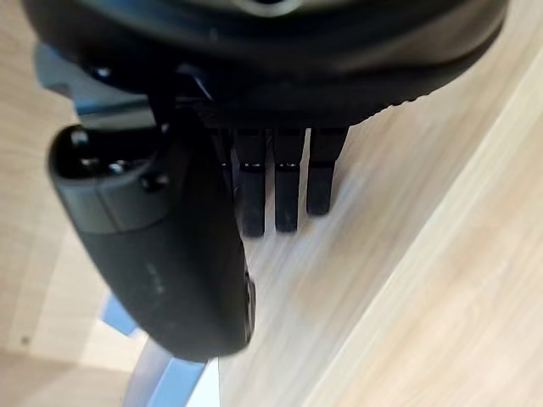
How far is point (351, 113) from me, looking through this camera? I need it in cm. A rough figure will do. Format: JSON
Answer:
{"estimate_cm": 7}
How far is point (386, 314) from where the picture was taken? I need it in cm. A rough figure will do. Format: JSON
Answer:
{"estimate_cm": 12}
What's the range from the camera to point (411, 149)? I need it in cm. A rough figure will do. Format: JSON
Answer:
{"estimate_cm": 11}
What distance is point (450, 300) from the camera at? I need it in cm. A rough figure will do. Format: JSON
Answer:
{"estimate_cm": 13}
